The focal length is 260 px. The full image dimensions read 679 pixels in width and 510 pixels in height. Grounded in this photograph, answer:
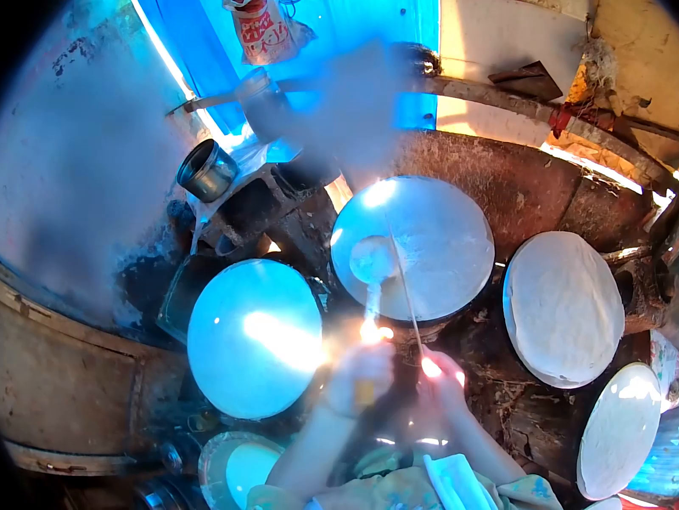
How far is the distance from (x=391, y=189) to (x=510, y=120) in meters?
0.38

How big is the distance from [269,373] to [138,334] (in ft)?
2.27

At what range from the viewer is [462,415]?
1.022 feet

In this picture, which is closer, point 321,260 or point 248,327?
point 248,327

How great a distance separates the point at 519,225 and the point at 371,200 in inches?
24.29

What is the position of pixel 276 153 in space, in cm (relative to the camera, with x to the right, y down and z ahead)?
(-14.3, -22.4, 53.6)

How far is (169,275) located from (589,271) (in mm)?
1391

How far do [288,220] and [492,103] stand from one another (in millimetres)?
617

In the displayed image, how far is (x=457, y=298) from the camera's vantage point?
48.2 cm

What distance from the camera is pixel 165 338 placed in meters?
0.89

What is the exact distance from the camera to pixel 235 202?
2.251ft

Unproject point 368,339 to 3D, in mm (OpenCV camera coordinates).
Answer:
(39, 117, 349)

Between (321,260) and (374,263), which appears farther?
(321,260)

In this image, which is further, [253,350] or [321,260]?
[321,260]

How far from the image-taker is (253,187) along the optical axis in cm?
69.1

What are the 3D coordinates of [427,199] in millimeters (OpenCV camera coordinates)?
(202, -133, 578)

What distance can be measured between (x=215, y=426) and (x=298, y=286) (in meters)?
1.15

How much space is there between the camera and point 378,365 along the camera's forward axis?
0.31m

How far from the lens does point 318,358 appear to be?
490 millimetres

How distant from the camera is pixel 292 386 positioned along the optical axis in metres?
0.47

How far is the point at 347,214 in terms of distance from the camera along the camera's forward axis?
0.62m
